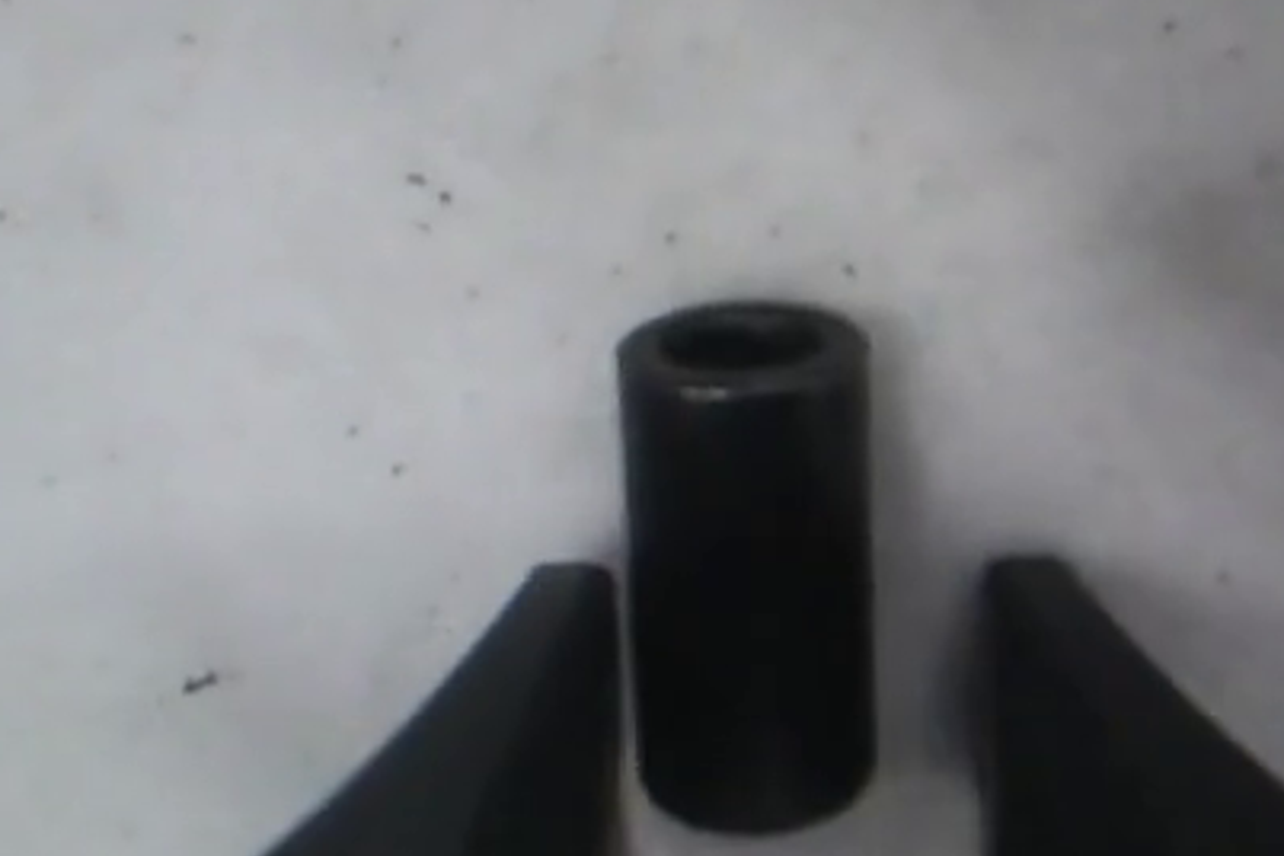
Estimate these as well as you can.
The short black sleeve at (745, 566) measures 0.017 m across.
